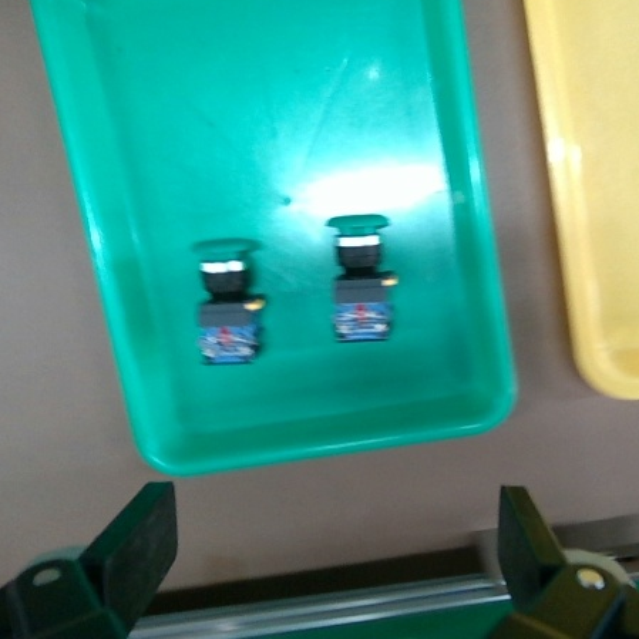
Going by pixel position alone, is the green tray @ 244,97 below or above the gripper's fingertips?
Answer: The green tray @ 244,97 appears above the gripper's fingertips in the picture.
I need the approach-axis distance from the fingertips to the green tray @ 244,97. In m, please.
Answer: Around 0.210 m to go.
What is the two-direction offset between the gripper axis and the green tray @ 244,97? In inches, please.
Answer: It's 2.9 in to the left and 6.6 in up.
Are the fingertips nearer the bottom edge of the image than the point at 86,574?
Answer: No.
